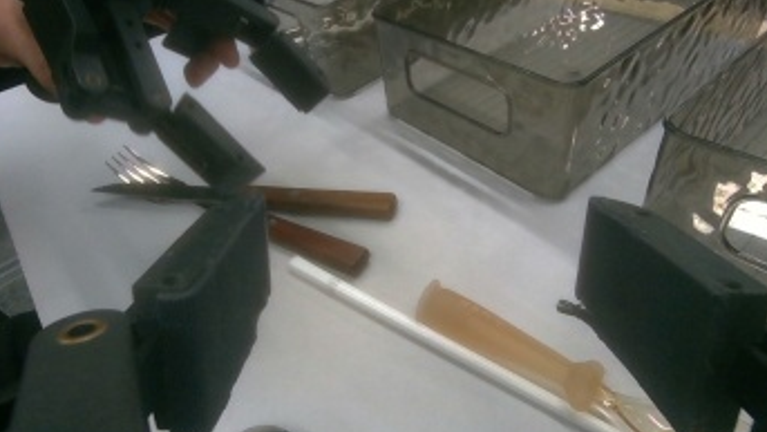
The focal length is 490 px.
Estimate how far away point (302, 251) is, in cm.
26.3
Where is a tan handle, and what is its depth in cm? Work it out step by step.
Location: (450, 314)
Endpoints: (421, 302), (597, 391)
Apparent size = √((597 - 421)² + (391 - 302)²) = 197 px
Physical size ≈ 7.8 cm
Distance = focal length · physical size / apparent size = 490 · 7.8 / 197 = 19.4 cm
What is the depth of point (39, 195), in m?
0.34
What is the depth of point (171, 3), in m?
0.22
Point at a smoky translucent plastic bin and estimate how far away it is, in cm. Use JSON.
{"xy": [546, 52], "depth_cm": 40.1}
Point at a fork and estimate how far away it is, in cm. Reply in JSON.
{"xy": [325, 249], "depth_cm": 25.6}
